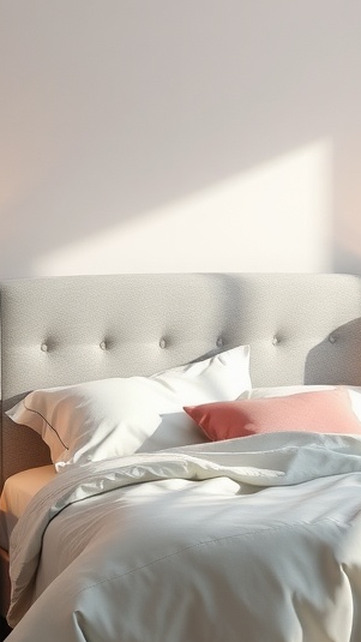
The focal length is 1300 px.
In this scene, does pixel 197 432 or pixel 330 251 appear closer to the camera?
pixel 197 432

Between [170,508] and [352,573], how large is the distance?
446mm

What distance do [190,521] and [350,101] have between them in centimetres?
233

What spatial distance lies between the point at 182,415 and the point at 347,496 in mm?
1039

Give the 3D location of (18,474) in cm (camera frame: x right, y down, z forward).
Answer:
(-52, 49, 415)

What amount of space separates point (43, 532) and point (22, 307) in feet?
3.60

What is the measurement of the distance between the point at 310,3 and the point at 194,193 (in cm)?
82

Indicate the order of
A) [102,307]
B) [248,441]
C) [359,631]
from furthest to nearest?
[102,307]
[248,441]
[359,631]

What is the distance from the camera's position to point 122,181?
14.8 ft

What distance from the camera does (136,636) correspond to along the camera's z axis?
2746mm

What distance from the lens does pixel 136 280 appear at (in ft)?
14.4

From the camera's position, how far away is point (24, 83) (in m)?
4.39

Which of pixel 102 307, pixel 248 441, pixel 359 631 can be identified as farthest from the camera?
pixel 102 307

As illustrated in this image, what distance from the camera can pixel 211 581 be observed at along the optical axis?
2.79 m

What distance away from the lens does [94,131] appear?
4.47m

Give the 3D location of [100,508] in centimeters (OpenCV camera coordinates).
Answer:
(-20, 46, 316)

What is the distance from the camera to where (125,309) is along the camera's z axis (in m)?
4.37

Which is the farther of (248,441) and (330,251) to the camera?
(330,251)

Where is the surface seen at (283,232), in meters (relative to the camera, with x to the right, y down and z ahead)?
(0.37, -0.32, 4.71)

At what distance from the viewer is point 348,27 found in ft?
15.6

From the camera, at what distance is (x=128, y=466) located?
338cm

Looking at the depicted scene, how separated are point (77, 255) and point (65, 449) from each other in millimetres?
796

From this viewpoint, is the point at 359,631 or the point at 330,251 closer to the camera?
the point at 359,631
